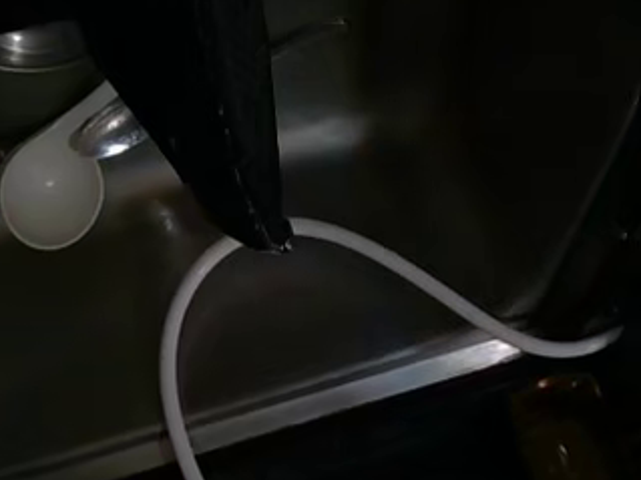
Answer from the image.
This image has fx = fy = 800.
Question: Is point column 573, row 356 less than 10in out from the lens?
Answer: no

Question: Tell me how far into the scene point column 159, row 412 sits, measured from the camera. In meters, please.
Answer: 0.519m

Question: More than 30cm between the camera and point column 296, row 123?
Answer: yes

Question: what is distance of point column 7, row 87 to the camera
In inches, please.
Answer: 19.9in

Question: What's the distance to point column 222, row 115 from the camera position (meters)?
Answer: 0.082m

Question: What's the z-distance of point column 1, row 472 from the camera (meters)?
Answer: 0.503m

